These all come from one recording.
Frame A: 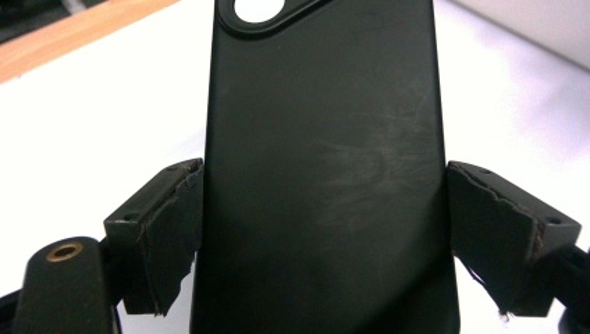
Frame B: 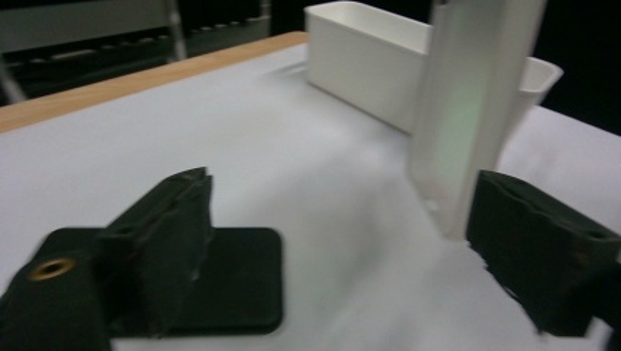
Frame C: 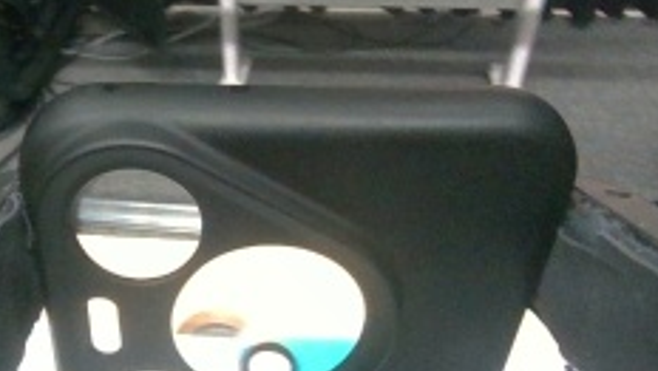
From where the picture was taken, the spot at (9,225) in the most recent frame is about 7.6 centimetres away.
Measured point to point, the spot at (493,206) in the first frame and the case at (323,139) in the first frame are 4.4 centimetres apart.
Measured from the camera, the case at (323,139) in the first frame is 8.4 centimetres away.
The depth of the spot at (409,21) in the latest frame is 208.6 centimetres.
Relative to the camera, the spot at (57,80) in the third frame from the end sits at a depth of 26.9 centimetres.
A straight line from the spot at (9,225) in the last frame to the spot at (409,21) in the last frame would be 210.4 centimetres long.
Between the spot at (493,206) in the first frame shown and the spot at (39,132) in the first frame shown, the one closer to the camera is the spot at (493,206) in the first frame shown.
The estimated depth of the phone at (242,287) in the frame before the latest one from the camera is 20.3 centimetres.
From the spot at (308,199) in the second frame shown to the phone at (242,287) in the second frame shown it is 10.1 centimetres.
